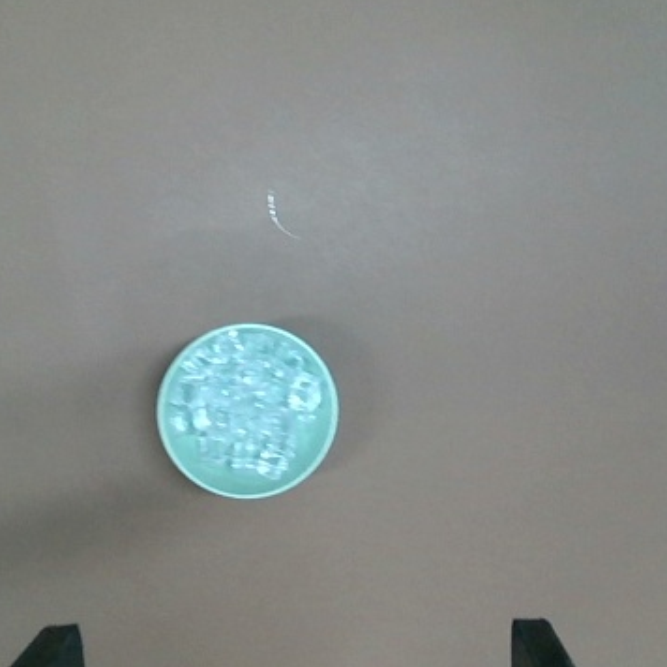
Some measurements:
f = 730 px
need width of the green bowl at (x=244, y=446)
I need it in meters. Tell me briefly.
The green bowl at (x=244, y=446) has a width of 0.137 meters.
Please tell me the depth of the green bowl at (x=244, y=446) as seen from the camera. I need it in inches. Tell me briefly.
Relative to the camera, the green bowl at (x=244, y=446) sits at a depth of 22.5 inches.
